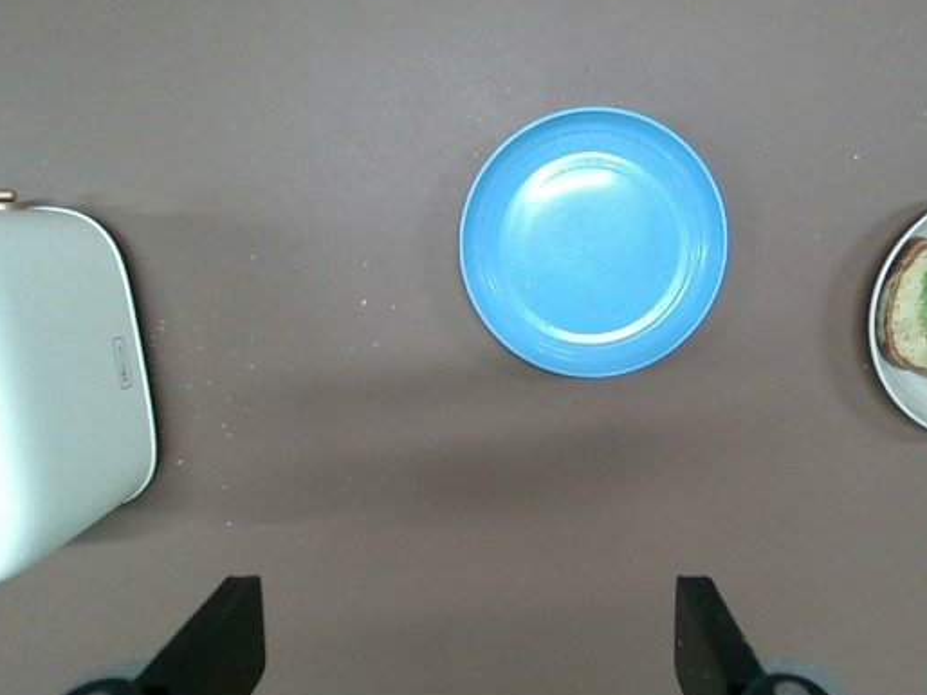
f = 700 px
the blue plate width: 19.8 cm.
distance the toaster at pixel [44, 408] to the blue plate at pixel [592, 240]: 37.9 cm.
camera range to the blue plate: 53.5 cm.
